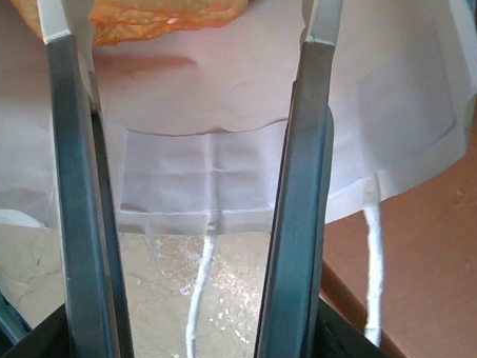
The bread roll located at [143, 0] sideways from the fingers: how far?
0.021 metres left
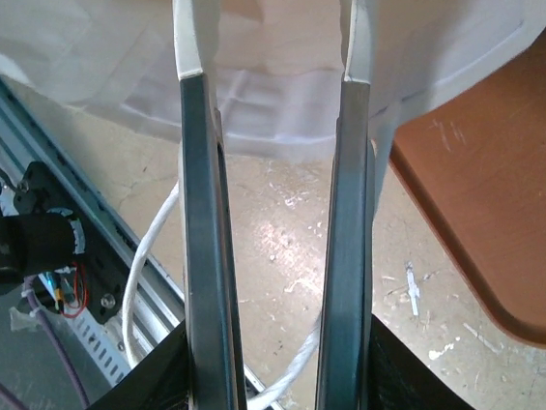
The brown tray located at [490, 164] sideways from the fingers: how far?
0.131 metres right
